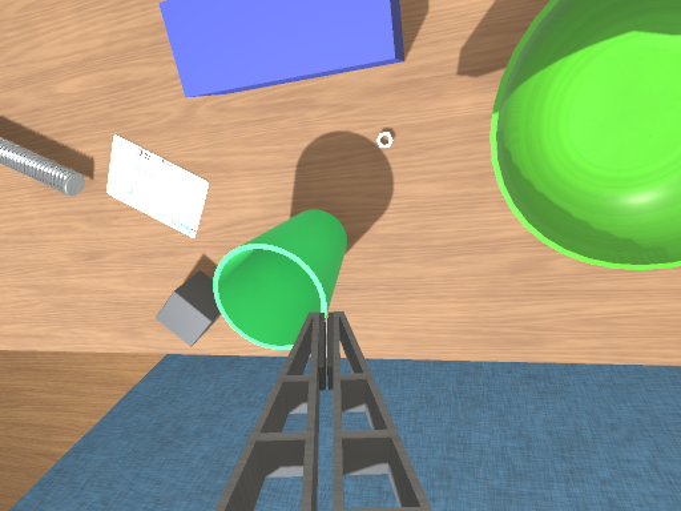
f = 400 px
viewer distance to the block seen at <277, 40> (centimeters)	21
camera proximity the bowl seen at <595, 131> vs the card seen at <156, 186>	bowl
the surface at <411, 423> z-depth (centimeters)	60
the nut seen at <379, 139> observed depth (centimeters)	26
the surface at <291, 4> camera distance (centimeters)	20
